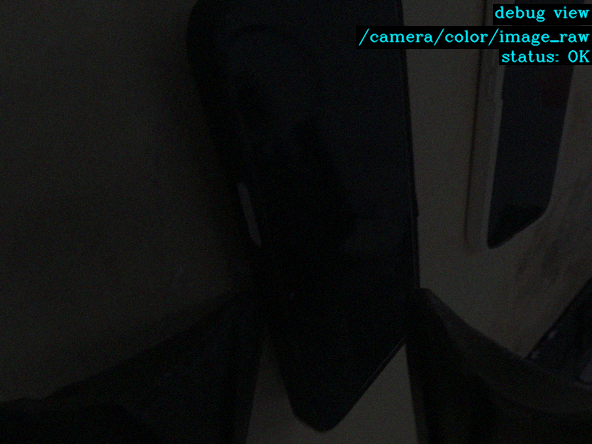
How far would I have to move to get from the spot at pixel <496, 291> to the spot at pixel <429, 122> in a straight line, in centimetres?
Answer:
14.3 centimeters
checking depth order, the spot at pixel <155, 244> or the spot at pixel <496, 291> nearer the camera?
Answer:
The spot at pixel <155, 244>
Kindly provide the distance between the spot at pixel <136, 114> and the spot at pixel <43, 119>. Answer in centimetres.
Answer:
1.9 centimeters
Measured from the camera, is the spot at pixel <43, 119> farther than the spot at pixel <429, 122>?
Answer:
No
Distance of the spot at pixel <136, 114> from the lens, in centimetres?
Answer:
11.7 centimeters
